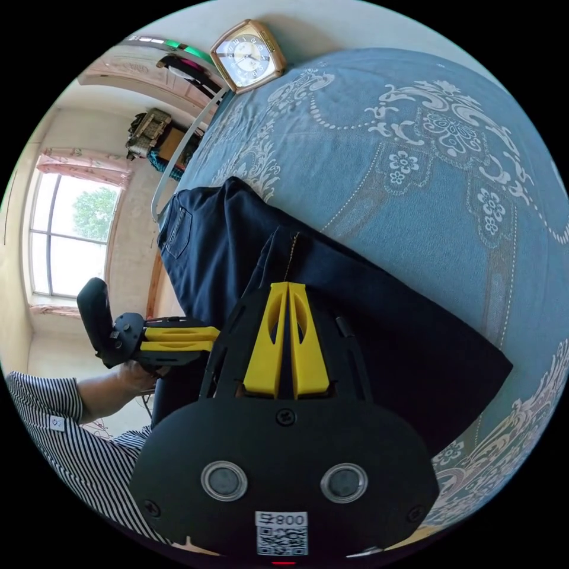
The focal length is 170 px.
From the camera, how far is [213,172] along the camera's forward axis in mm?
713

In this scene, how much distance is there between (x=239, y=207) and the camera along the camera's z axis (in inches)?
16.81

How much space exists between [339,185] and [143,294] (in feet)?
22.194

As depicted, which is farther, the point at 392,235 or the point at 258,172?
the point at 258,172

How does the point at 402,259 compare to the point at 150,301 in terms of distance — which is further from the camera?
the point at 150,301

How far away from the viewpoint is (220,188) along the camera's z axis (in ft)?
1.775

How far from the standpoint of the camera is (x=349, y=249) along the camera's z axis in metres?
0.290

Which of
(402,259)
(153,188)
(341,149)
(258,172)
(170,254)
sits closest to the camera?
(402,259)

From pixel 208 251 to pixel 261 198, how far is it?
269 mm

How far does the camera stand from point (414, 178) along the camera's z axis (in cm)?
21.8

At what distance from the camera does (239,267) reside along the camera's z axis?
0.419 m

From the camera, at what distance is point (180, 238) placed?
0.737 metres

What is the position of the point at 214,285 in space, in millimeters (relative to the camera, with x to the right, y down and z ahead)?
(-226, -13, 496)

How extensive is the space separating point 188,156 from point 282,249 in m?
4.141

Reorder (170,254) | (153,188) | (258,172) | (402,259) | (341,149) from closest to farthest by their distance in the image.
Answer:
(402,259), (341,149), (258,172), (170,254), (153,188)

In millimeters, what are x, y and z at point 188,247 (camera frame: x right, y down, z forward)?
(-453, -195, 675)

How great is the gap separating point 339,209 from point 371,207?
0.068 metres

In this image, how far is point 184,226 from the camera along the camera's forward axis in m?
0.725

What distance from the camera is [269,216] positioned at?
370 mm

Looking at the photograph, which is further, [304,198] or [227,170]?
[227,170]

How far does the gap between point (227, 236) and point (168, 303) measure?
15.063 feet

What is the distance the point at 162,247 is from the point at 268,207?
88.5 centimetres

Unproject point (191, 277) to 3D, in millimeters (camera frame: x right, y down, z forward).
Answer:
(-388, -51, 612)
